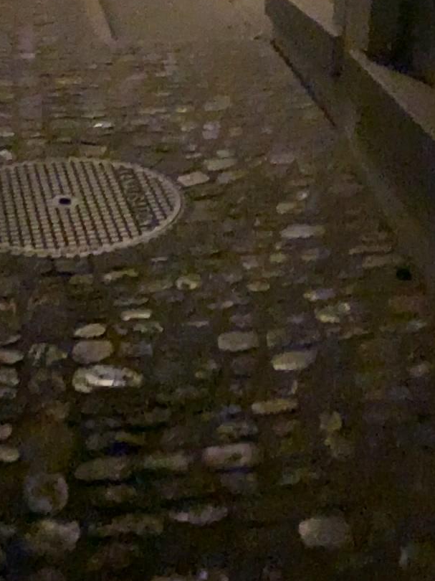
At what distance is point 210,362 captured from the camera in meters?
2.47

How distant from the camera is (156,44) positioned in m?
4.68

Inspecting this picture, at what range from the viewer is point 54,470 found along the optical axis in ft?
6.93

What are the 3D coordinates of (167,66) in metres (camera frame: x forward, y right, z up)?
(4.42, -0.20, 0.88)

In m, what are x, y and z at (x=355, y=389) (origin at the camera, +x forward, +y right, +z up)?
(2.37, 0.28, -0.20)

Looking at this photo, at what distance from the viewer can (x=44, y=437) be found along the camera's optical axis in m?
2.21

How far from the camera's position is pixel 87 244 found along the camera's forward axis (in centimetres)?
303

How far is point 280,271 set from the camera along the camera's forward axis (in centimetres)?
287

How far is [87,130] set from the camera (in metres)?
3.80

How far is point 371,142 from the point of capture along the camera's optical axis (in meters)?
3.41

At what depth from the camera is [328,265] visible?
9.47ft

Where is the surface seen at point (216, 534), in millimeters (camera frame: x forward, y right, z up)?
(1956, -4, -415)
